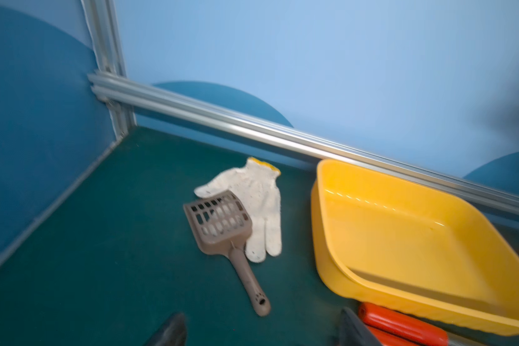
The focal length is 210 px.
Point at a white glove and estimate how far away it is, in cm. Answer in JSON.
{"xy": [249, 181], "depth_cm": 39.5}
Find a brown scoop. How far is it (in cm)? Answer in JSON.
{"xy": [220, 220], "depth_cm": 30.5}
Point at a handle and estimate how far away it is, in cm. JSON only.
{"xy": [259, 300], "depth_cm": 25.9}
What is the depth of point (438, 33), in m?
0.327
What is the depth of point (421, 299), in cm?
25.0
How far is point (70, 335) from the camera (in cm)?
20.7
